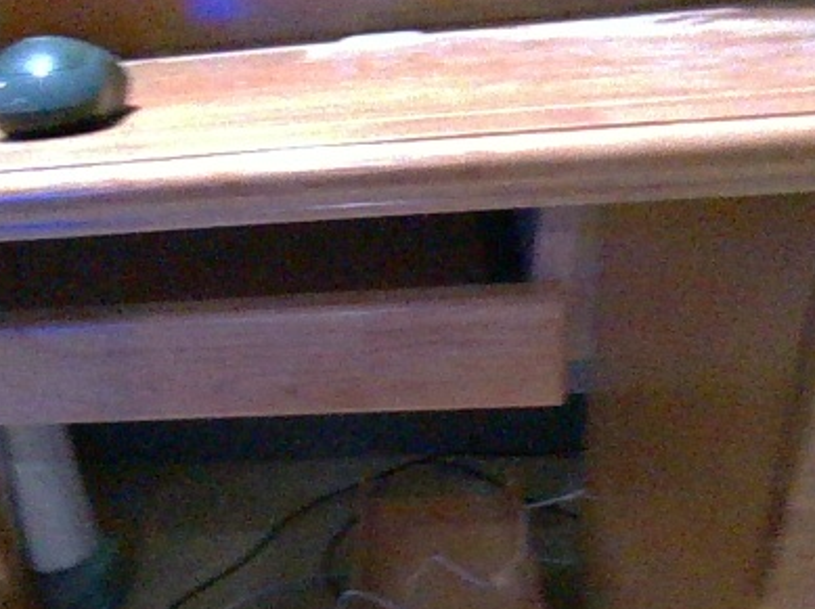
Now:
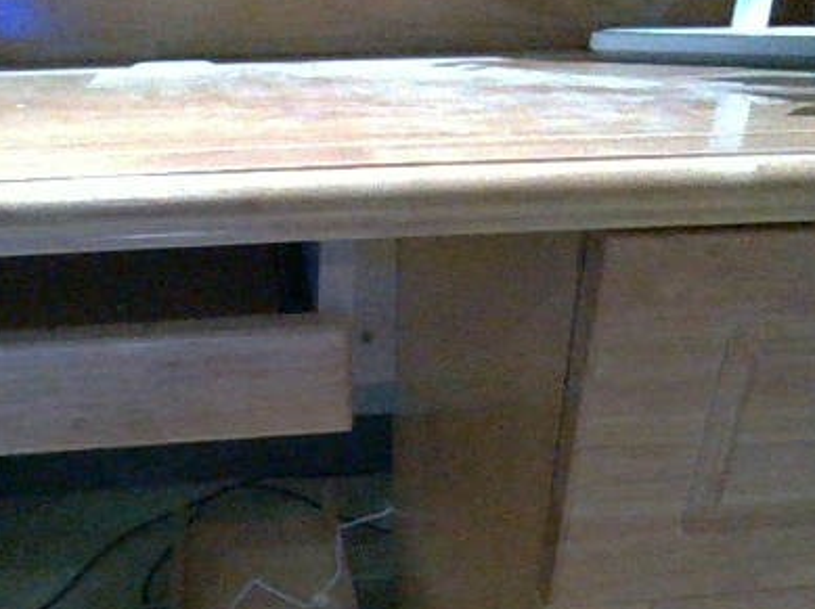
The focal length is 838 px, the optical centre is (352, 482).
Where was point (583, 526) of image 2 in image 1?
[811, 517]
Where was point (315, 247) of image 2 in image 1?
[530, 216]
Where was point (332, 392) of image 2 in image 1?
[545, 364]
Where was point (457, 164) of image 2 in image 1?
[698, 121]
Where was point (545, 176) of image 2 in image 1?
[799, 131]
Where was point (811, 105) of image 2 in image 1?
out of view
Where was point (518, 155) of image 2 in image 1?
[767, 110]
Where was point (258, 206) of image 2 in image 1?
[483, 171]
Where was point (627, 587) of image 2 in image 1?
out of view
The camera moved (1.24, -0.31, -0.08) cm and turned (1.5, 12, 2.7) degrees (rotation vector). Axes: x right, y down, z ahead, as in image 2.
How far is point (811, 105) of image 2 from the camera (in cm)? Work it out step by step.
In image 1: out of view, so can't triangulate
Depth by eye ~ 42.8 cm
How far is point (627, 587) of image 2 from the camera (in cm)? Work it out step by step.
In image 1: out of view, so can't triangulate
Depth by eye ~ 43.4 cm
